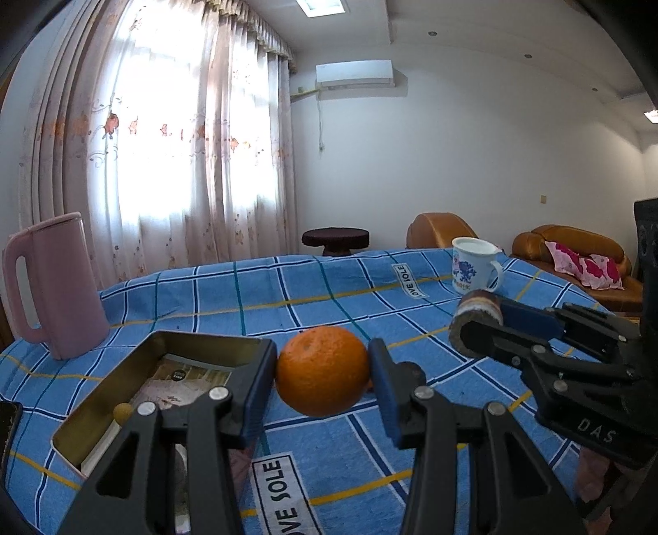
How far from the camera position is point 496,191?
206.7 centimetres

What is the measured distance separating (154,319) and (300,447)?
332mm

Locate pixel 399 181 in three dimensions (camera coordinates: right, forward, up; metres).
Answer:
(0.787, 2.310, 1.006)

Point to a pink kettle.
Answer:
(54, 284)

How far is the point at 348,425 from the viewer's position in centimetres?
18.7

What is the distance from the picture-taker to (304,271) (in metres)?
0.45

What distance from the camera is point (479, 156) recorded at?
199.8 cm

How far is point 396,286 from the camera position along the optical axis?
0.46m

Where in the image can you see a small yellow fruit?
(122, 412)

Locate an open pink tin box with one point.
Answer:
(103, 395)

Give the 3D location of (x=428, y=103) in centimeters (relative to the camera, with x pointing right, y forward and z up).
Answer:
(110.3, 194.4, 183.3)

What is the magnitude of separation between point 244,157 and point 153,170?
34.75 inches

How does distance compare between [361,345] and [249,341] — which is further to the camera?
[249,341]

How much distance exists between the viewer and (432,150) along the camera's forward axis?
211.9 cm

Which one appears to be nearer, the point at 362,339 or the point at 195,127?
the point at 362,339

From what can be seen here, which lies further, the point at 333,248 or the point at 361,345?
the point at 333,248

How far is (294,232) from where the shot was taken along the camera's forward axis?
98.86 inches

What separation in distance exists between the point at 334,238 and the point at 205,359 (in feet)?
6.23

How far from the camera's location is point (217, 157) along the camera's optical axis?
52.67 inches

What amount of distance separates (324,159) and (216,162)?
1.38m
